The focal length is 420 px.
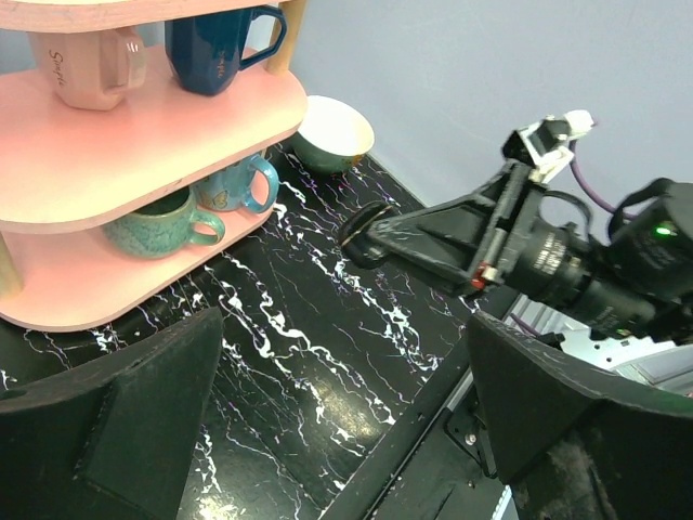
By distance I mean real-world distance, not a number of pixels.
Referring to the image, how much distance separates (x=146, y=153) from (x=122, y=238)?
0.12 metres

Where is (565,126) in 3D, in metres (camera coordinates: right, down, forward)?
(0.170, -0.108, 0.327)

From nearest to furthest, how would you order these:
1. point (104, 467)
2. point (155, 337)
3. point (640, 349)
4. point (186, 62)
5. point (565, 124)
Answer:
point (104, 467) → point (155, 337) → point (565, 124) → point (186, 62) → point (640, 349)

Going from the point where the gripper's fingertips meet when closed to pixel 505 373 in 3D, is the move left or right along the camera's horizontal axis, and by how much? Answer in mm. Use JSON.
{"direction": "right", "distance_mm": 44}

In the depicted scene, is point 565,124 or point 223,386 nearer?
point 565,124

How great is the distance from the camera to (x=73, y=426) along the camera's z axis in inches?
2.70

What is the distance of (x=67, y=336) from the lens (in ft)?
1.50

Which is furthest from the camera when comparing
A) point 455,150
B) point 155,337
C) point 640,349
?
point 455,150

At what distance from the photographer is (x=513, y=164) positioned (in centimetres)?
31.0

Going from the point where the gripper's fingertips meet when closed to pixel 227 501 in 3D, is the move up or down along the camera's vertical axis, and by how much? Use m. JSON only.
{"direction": "down", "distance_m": 0.222}

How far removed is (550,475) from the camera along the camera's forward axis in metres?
0.09

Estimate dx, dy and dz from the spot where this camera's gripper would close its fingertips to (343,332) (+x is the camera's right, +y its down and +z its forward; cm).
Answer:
(-0.4, 7.6, 44.3)

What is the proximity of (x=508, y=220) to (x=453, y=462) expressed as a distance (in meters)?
0.37

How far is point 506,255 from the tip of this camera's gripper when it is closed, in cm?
18.3

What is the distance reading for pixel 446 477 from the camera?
1.719 feet

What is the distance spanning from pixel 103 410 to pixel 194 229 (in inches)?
18.08

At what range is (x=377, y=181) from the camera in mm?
809

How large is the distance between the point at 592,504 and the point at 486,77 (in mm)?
751

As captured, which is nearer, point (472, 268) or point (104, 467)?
point (104, 467)

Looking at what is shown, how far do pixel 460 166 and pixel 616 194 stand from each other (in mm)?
268

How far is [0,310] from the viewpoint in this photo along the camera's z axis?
421 millimetres

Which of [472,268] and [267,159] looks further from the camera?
[267,159]

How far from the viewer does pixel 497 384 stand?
0.388 feet

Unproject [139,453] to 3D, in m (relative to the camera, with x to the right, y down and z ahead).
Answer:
(-0.045, 0.041, 0.090)

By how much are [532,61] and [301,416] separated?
625mm

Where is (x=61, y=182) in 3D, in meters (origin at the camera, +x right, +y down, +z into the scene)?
(-0.235, -0.067, 0.342)

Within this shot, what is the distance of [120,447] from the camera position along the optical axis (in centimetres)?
8.3
